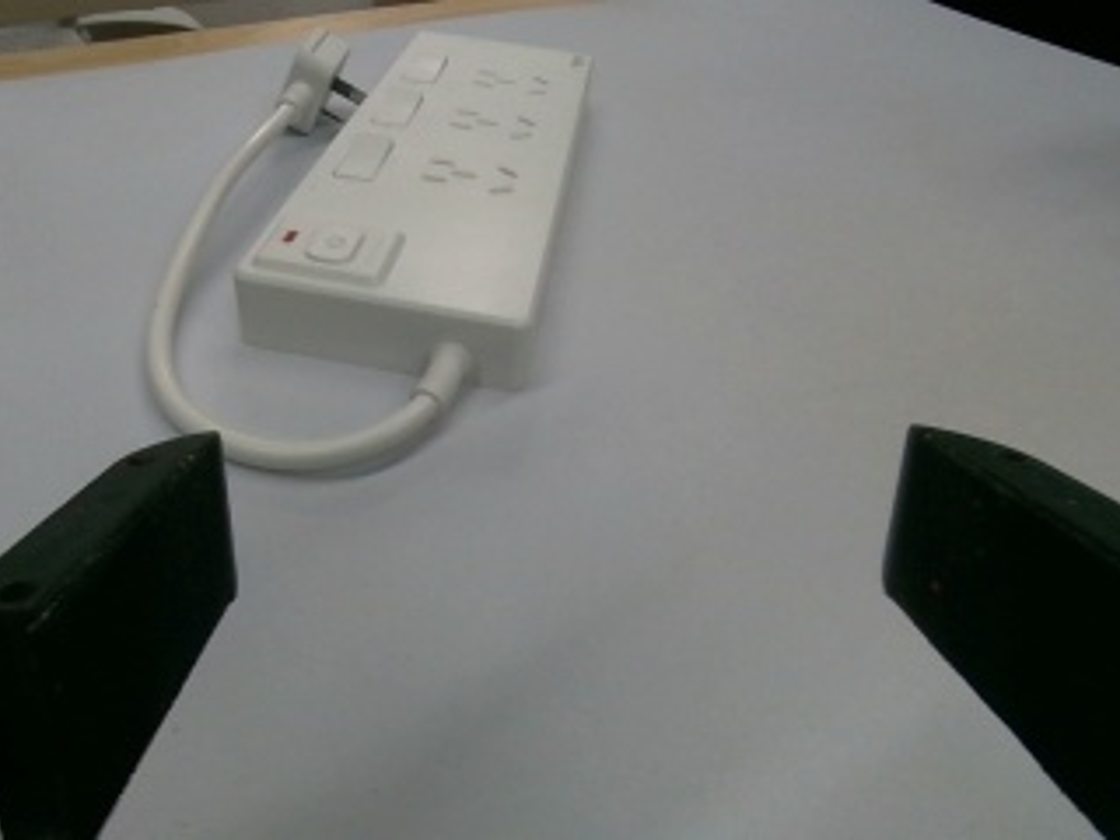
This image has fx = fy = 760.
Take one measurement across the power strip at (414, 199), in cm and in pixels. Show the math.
Actual size ≈ 8.4 cm
Edge pixels: (305, 177), (552, 228)
Size in the image = √((552 - 305)² + (228 - 177)²) = 252 px
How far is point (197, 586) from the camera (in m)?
0.09
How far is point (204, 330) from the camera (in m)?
0.23
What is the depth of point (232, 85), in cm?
36.0
